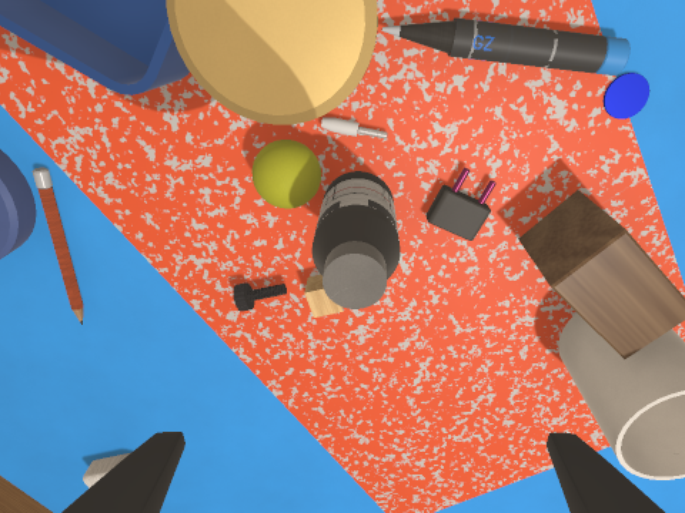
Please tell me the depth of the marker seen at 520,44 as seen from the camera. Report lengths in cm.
23.4
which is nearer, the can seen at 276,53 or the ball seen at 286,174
can
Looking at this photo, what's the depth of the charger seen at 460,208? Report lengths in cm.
28.4
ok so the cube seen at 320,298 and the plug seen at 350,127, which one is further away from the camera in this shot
cube
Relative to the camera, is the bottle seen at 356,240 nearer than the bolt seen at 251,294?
Yes.
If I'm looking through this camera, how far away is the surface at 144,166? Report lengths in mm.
296
